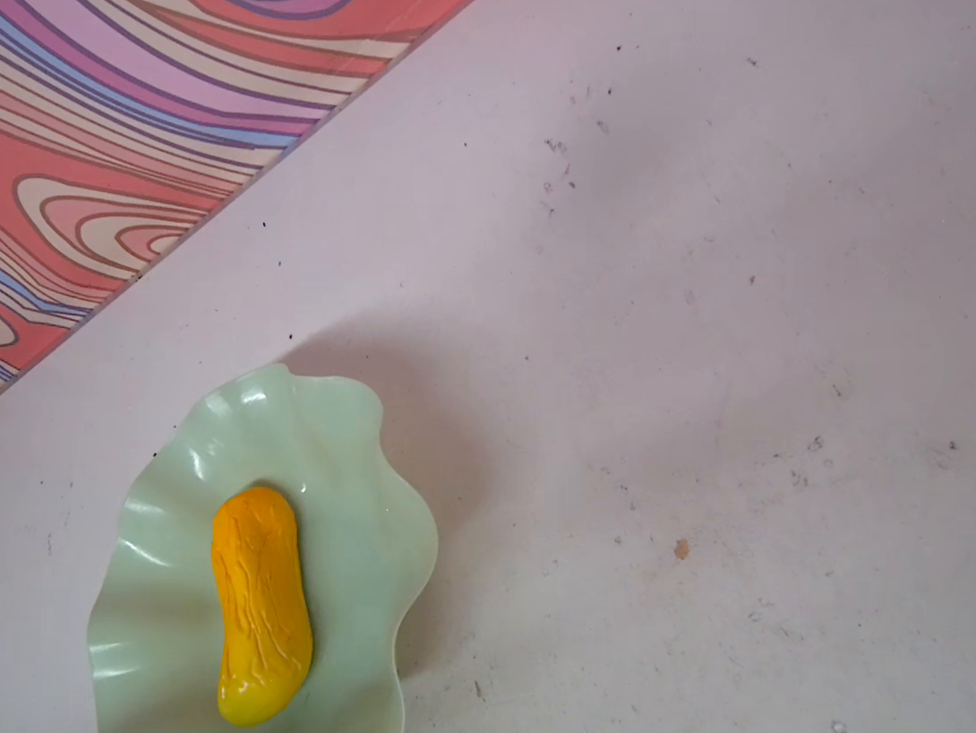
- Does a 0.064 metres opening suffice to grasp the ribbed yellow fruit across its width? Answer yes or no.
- Yes.
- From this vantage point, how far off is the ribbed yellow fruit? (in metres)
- 0.33 metres.
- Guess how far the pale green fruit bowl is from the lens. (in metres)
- 0.36 metres.
